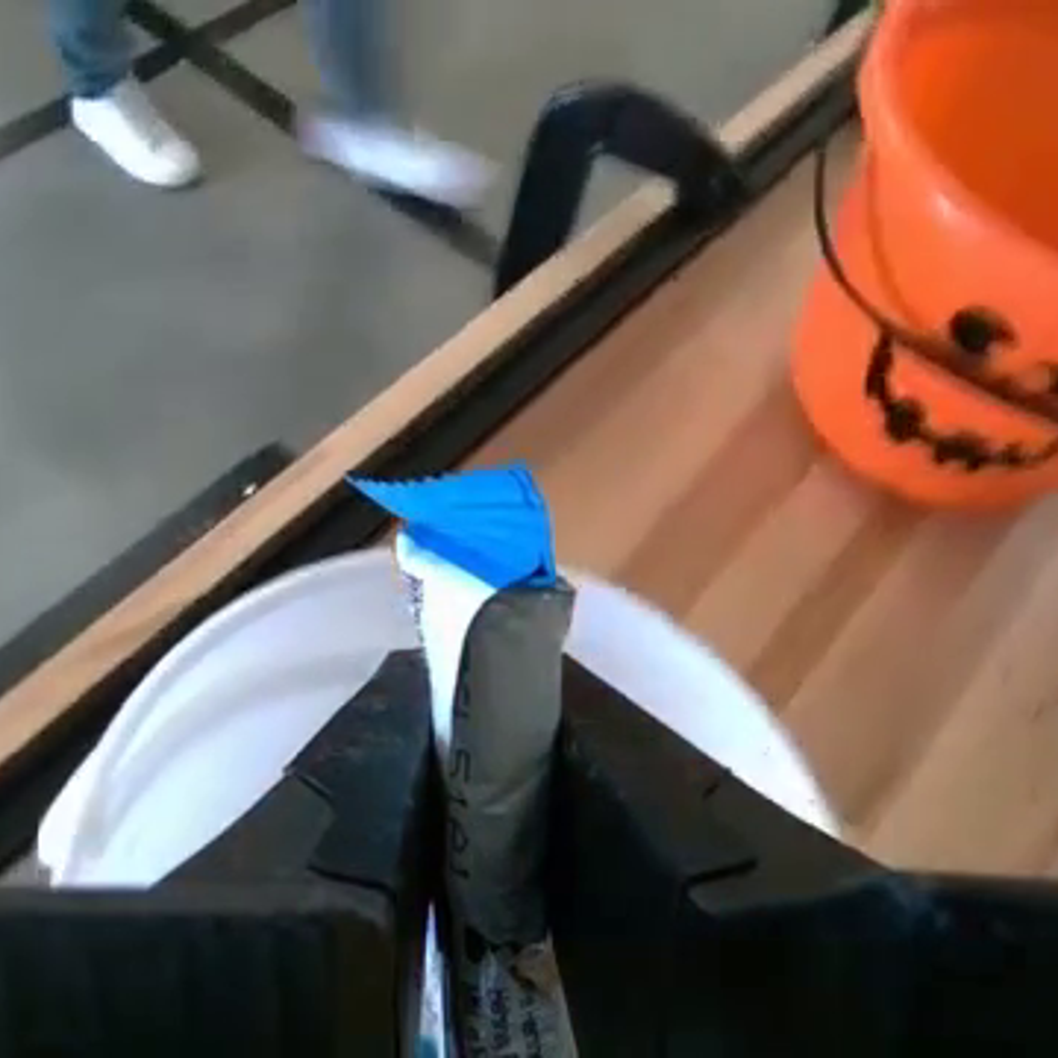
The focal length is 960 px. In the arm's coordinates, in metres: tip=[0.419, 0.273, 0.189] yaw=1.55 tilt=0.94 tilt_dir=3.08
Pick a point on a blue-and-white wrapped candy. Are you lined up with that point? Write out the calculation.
Blue-and-white wrapped candy: at (471, 545)
Going straight down, the gripper lands at: (484, 703)
Offset right in the picture ≈ -0.005 m
Offset up in the picture ≈ 0.002 m
Picture right, in the arm's axes = (cos(yaw), sin(yaw)) = (cos(1.55), sin(1.55)) = (0.021, 1.000)
Picture up, in the arm's axes = (-sin(yaw), cos(yaw)) = (-1.000, 0.021)
Move = offset right · picture right + offset up · picture up = -0.005 · (0.021, 1.000) + 0.002 · (-1.000, 0.021) = (-0.002, -0.005) m
Goal = tip + move = (0.419, 0.273) + (-0.002, -0.005) = (0.417, 0.268) m
Length of the move = √((-0.002)² + (-0.005)²) = 0.005 m
Lined up (within 0.02 m)? 0.005 < 0.02, so yes
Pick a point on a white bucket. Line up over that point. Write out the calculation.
White bucket: at (186, 736)
Going straight down, the gripper lands at: (484, 703)
Offset right in the picture ≈ -0.052 m
Offset up in the picture ≈ 0.033 m (measured in the arm's xy plane; from this camera angle, the point appears below the landing spot)
Picture right, in the arm's axes = (cos(yaw), sin(yaw)) = (cos(1.55), sin(1.55)) = (0.021, 1.000)
Picture up, in the arm's axes = (-sin(yaw), cos(yaw)) = (-1.000, 0.021)
Move = offset right · picture right + offset up · picture up = -0.052 · (0.021, 1.000) + 0.033 · (-1.000, 0.021) = (-0.034, -0.051) m
Goal = tip + move = (0.419, 0.273) + (-0.034, -0.051) = (0.385, 0.222) m
Length of the move = √((-0.034)² + (-0.051)²) = 0.061 m
Lined up already (within 0.02 m)? 0.061 ≥ 0.02, so no
